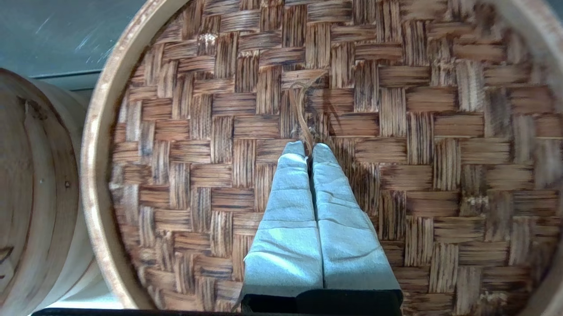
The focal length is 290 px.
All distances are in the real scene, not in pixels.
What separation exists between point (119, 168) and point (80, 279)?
0.185 m

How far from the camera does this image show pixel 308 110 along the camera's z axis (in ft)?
0.556

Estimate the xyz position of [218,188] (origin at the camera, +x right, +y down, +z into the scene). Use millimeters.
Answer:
(-40, 17, 182)

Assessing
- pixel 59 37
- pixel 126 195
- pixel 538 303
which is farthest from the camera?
pixel 59 37

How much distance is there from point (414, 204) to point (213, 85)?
0.142 m

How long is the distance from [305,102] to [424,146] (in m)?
0.071

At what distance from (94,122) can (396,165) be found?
19.3cm

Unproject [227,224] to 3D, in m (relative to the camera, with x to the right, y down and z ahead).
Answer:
(-0.035, 0.040, 0.181)

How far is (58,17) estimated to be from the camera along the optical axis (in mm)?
390

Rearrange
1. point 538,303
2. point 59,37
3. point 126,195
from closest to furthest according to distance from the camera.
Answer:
1. point 538,303
2. point 126,195
3. point 59,37

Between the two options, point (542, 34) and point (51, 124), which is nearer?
point (542, 34)

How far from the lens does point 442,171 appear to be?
15.4 centimetres

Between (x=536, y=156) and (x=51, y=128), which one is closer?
(x=536, y=156)

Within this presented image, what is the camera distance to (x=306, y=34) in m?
0.174

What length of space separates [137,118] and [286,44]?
11.3cm

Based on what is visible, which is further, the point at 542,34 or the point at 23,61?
the point at 23,61

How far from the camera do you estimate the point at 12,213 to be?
21.0 cm

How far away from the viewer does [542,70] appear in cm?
14.4

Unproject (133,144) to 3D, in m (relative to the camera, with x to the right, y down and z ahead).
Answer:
(-0.102, -0.012, 0.196)

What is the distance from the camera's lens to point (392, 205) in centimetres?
16.0

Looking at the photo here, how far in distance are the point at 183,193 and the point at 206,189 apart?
17 millimetres

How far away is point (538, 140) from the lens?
0.144m

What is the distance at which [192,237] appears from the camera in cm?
18.7
